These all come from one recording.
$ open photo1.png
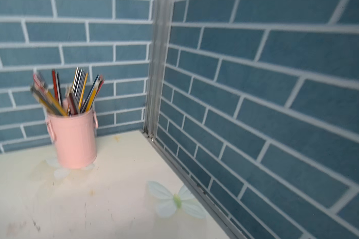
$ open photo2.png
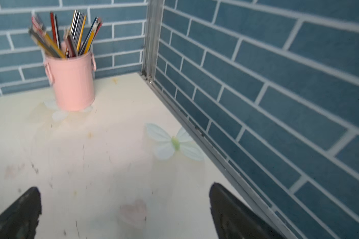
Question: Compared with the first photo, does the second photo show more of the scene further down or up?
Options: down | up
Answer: down

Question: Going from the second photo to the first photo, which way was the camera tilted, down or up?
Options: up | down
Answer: up

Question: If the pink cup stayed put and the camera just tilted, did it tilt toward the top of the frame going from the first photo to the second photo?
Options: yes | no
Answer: no

